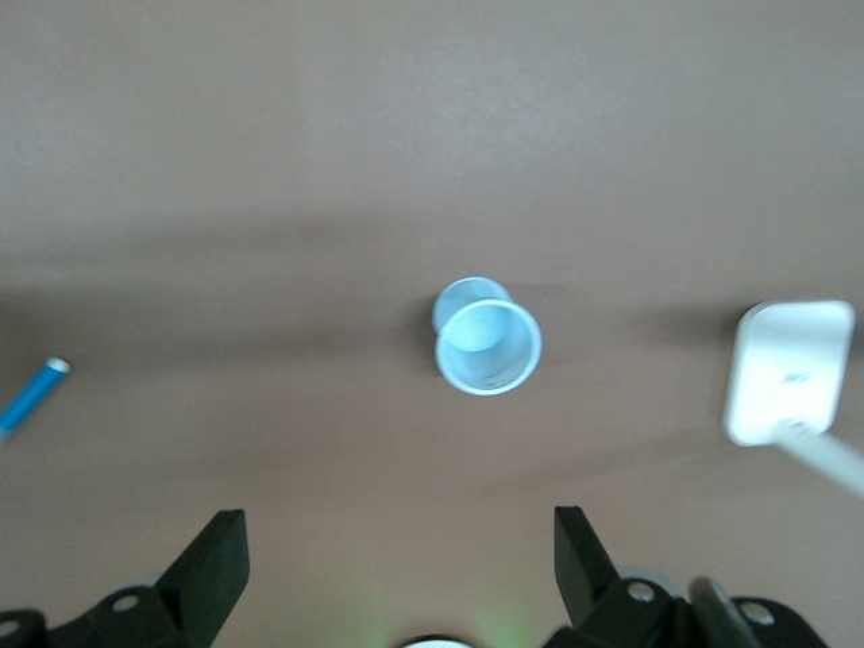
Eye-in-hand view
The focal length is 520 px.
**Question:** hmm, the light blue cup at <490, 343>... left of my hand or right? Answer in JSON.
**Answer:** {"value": "right"}

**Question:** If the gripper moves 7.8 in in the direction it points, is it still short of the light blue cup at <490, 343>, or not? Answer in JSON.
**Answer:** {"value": true}

